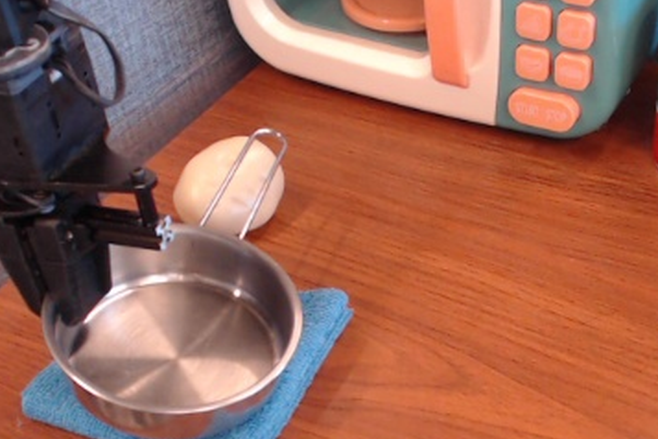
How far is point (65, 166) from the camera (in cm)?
41.1
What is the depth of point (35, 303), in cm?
44.5
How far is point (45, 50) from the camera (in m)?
0.386
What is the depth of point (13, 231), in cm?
42.2
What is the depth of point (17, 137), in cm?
39.4
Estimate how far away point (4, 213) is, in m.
0.422
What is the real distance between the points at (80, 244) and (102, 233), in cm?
0.9
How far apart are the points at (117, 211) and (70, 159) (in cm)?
2.5
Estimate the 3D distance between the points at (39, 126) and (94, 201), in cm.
3.7
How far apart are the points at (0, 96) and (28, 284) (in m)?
0.081
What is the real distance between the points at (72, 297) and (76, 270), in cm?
1.6
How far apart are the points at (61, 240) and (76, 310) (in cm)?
3.5
